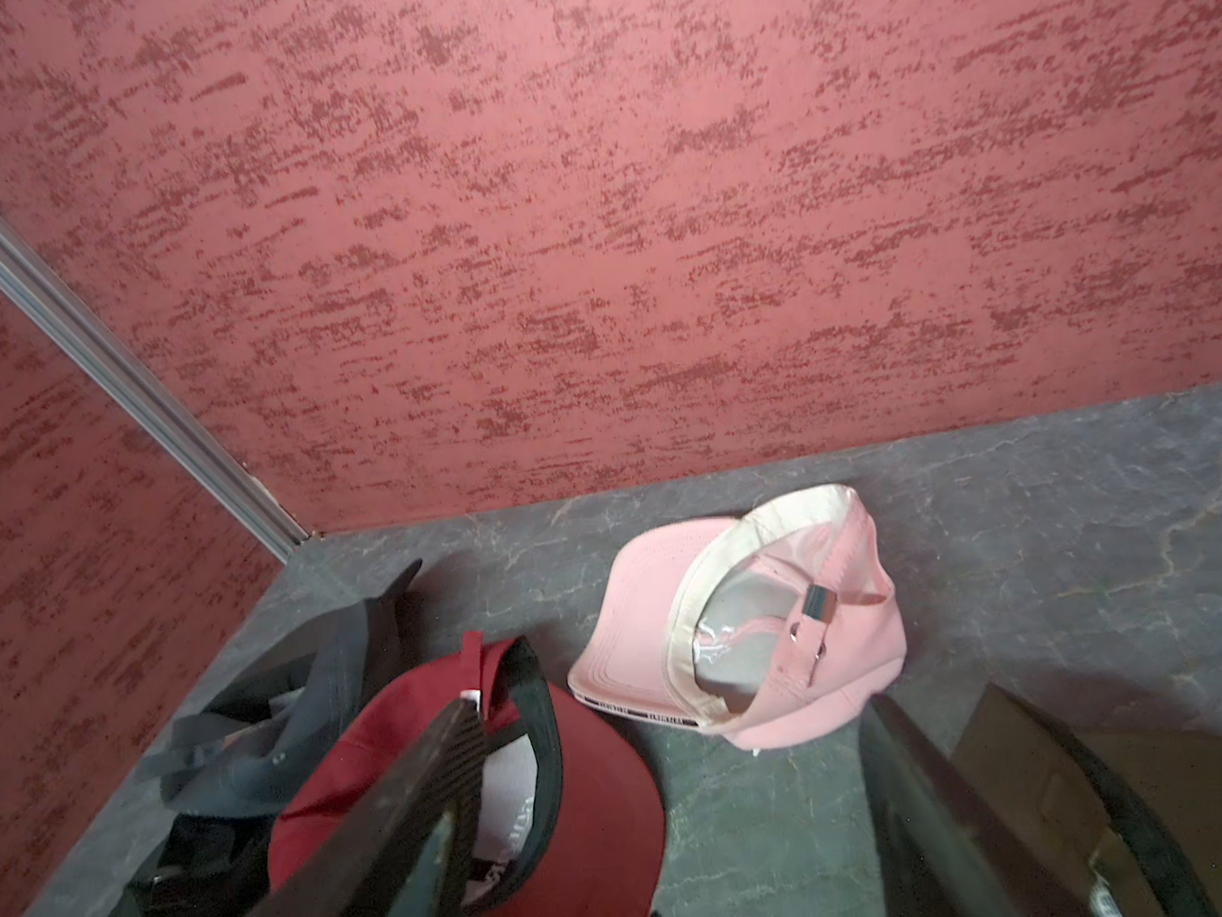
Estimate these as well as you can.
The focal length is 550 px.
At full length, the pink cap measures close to 10.3 inches.
